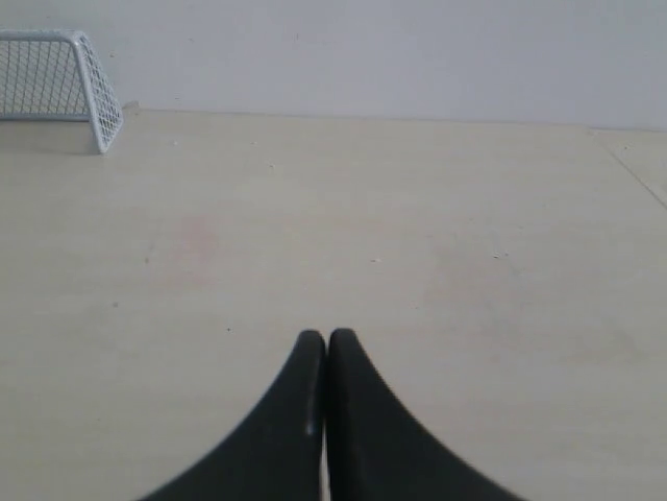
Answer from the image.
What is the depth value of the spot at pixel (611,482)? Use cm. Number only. 28.3
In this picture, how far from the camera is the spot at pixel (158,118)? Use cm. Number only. 63.7
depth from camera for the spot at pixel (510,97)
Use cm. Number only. 64.9
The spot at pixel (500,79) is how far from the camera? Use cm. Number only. 63.5
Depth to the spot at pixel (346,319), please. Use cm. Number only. 37.3
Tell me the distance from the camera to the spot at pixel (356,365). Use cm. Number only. 9.7
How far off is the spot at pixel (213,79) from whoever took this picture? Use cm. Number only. 63.4
